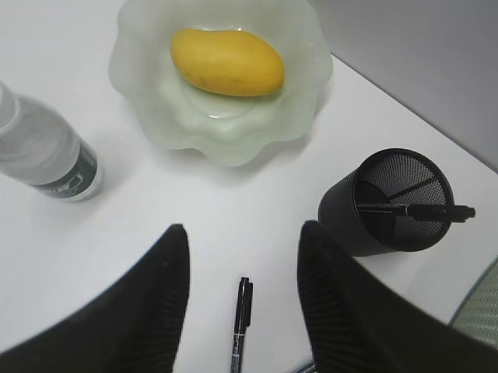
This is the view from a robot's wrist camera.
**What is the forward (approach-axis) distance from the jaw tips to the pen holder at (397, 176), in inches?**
8.3

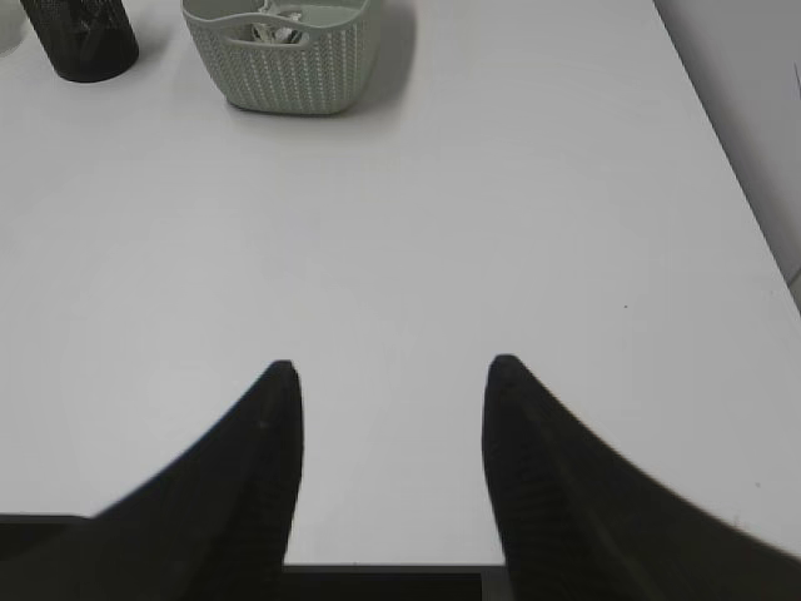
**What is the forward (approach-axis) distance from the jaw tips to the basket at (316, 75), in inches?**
16.1

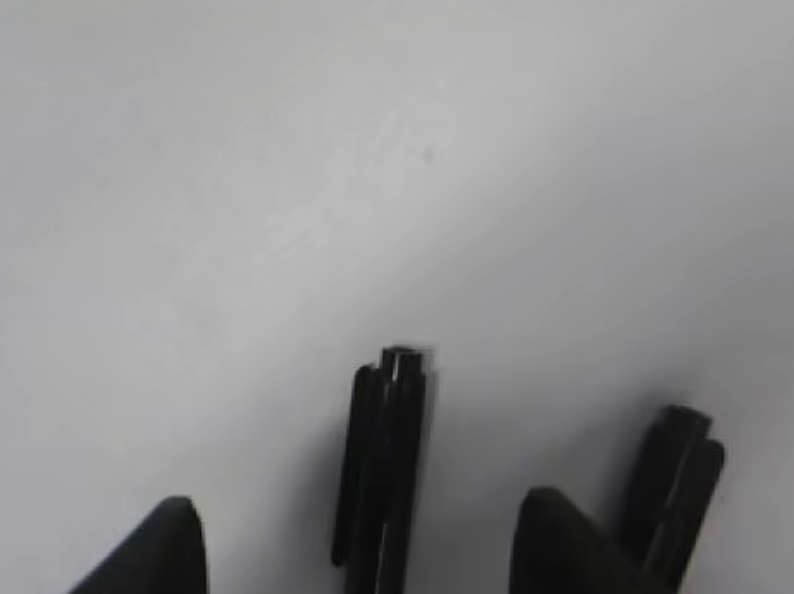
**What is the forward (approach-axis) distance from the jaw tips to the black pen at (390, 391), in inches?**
1.5

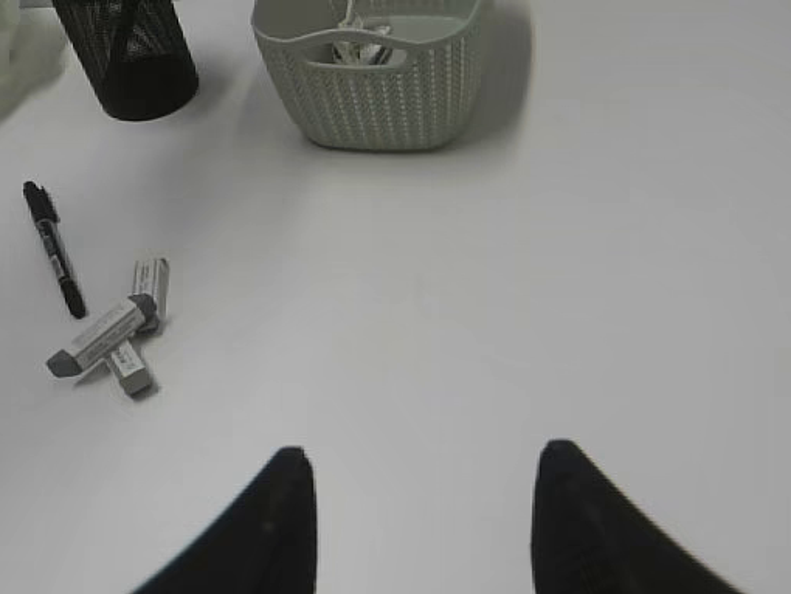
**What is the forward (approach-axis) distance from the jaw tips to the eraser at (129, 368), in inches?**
11.2

